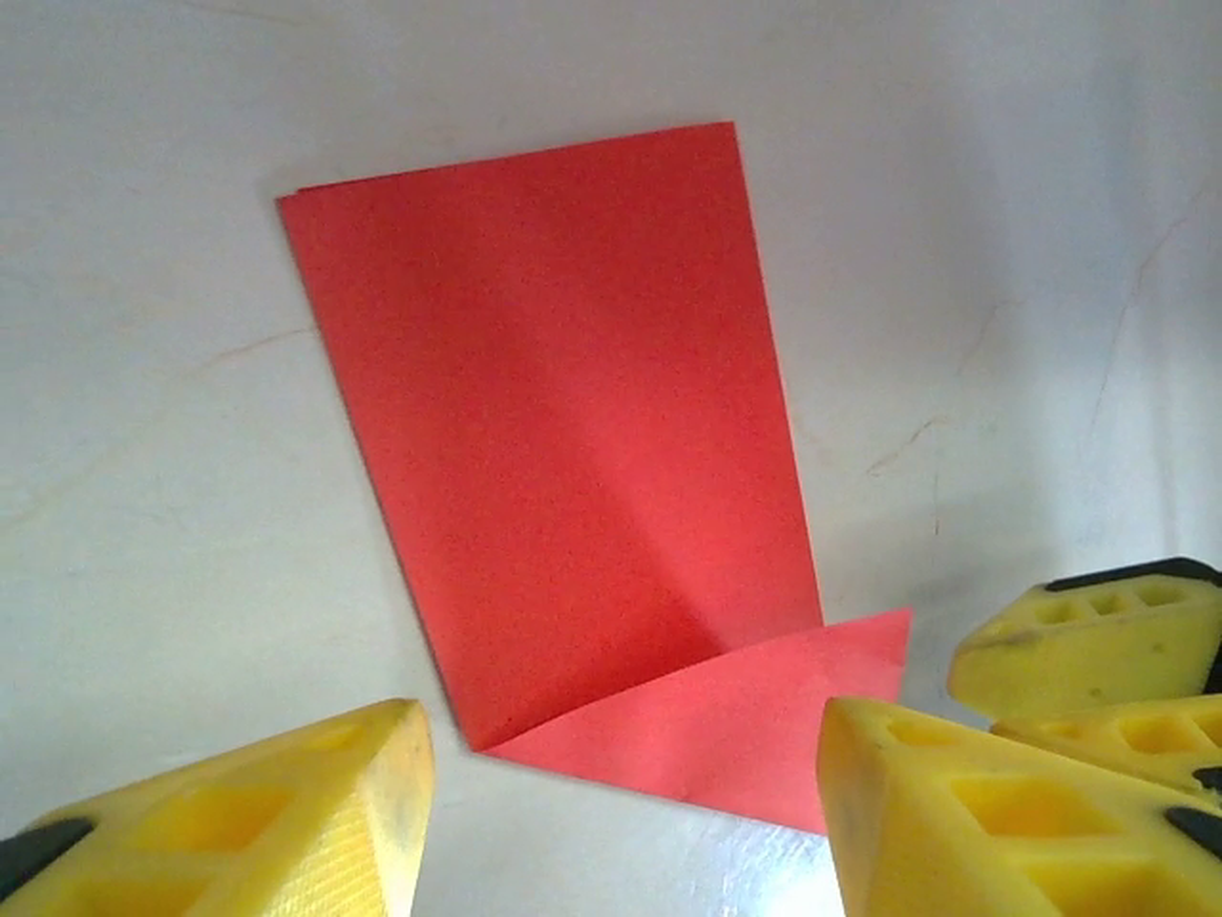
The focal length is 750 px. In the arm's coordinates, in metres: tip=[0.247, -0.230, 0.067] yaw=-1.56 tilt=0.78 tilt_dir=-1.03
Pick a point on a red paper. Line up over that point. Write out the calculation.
Red paper: pixel (545, 319)
Going straight down, the gripper lands at: (437, 639)
Error right in the image: about 0.023 m
Error up in the image: about 0.057 m
Image right, in the arm's axes = (cos(yaw), sin(yaw)) = (cos(-1.56), sin(-1.56)) = (0.011, -1.000)
Image up, in the arm's axes = (-sin(yaw), cos(yaw)) = (1.000, 0.011)
Move = error right * image right + error up * image up = 0.023 * (0.011, -1.000) + 0.057 * (1.000, 0.011) = (0.057, -0.022) m
Target = tip + move = (0.247, -0.230) + (0.057, -0.022) = (0.304, -0.252) m
Length of the move = sqrt(0.057^2 + (-0.022)^2) = 0.061 m
Lined up before moving (within 0.02 m)? 0.061 >= 0.02, so no
